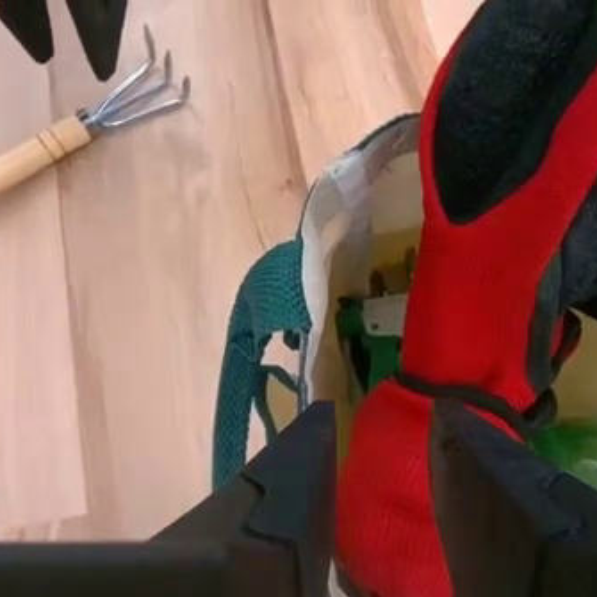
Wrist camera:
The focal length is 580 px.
(1) How far ahead along the tool axis is the black-and-red gloves at column 505, row 268 from the TCP? Round it. Write numbers in words.
Solution: Five centimetres.
(2) What's the sideways correction so the jaws line up with the black-and-red gloves at column 505, row 268? Round it. Write numbers in words.
Solution: Three centimetres right.
(3) In the robot's wrist image, does the tool tip move up or down to aim at the black-and-red gloves at column 505, row 268?
Solution: Up.
